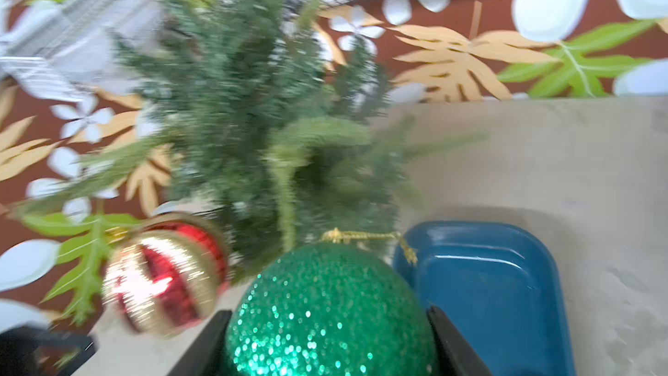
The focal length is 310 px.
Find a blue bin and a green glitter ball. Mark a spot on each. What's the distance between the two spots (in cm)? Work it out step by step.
Blue bin: at (487, 274), depth ≈ 37.9 cm
Green glitter ball: at (330, 357), depth ≈ 6.5 cm
Difference in the image plane ≈ 22.2 cm
Depth difference = 37.9 - 6.5 = 31.4 cm
Distance = sqrt(difference in the image plane^2 + depth difference^2) = sqrt(22.2^2 + 31.4^2) = 38.5 cm
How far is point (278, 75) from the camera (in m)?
0.255
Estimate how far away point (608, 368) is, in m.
0.293
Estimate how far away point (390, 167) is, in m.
0.280
